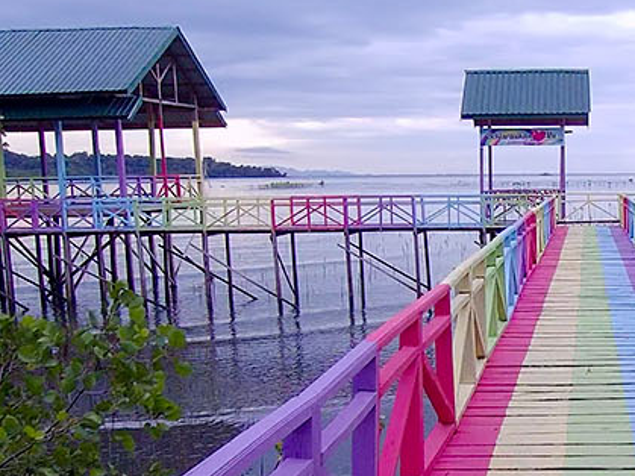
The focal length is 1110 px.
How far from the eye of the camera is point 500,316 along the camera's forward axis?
10.1m

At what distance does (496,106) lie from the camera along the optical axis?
29.5m

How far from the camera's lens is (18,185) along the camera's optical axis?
27.6 m

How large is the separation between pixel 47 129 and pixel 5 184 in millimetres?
1609

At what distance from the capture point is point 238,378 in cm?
2205

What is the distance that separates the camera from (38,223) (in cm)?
2741

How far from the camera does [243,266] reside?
52402 mm

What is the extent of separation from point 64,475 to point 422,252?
3116 centimetres

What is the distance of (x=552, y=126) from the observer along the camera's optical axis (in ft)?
93.4

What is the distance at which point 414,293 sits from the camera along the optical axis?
1457 inches

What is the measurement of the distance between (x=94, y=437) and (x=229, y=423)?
41.0 feet

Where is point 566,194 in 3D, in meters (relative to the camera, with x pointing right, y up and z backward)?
(6.64, 1.17, -29.31)

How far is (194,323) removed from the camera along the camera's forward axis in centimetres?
3069

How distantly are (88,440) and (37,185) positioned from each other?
23282mm

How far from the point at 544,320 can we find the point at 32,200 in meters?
18.7

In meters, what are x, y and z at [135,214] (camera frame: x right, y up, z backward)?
(-4.07, 0.47, -27.04)

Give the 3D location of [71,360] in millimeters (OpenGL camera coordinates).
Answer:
(-1056, -551, -5127)

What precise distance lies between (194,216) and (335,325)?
14.9 feet
